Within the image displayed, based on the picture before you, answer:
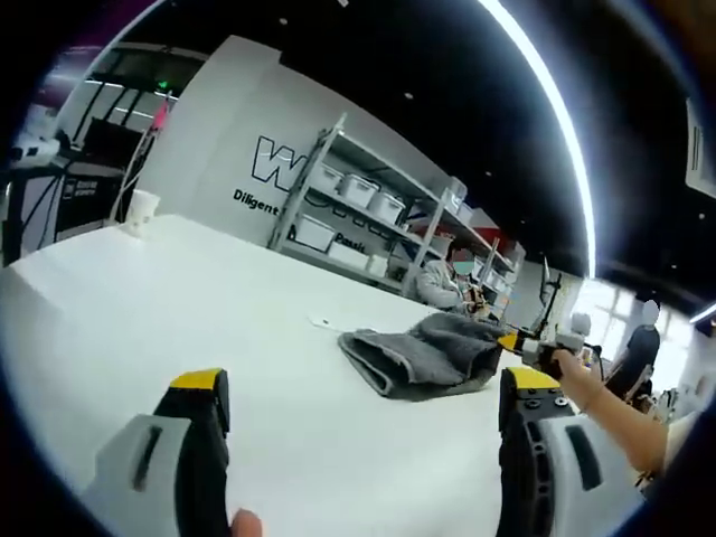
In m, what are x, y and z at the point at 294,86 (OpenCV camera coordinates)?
(-0.790, -2.105, 2.047)

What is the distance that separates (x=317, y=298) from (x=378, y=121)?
2.959 meters

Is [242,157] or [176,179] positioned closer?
[176,179]

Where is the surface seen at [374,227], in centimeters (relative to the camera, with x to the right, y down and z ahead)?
(14.4, -53.7, 304.8)

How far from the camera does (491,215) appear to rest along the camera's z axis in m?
4.312

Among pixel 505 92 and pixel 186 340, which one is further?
pixel 505 92

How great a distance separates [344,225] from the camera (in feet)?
9.329

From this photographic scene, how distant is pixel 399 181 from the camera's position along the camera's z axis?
102.78 inches

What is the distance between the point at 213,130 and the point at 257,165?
0.662 m

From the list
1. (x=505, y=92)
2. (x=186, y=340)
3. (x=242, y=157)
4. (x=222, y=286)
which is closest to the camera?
(x=186, y=340)

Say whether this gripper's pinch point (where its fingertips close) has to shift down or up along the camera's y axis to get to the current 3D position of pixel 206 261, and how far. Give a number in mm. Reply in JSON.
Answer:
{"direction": "up", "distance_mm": 67}

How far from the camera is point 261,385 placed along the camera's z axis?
7.05 inches

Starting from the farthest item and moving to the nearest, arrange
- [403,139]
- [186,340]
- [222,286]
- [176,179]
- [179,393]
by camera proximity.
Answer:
[403,139] → [176,179] → [222,286] → [186,340] → [179,393]

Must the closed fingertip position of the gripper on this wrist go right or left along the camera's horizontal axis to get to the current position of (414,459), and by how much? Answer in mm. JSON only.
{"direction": "right", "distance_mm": 47}

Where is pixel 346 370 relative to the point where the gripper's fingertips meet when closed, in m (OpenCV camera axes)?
(-0.019, 0.077, 0.152)

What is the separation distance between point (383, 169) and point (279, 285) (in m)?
2.266

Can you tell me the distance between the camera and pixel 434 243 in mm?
3214

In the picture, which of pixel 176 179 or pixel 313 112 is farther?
pixel 313 112

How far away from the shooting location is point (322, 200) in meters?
2.623

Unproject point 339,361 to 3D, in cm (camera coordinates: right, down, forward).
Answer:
(-3.1, 12.2, 29.4)

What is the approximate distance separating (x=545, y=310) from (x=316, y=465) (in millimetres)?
2384

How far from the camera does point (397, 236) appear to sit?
3137 millimetres

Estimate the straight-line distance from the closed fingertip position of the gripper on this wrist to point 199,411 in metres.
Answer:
0.087

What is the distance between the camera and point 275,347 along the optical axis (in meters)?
0.256

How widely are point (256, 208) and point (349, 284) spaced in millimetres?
1872

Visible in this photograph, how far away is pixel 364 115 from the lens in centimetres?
257.9

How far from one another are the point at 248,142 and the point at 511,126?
282.1cm
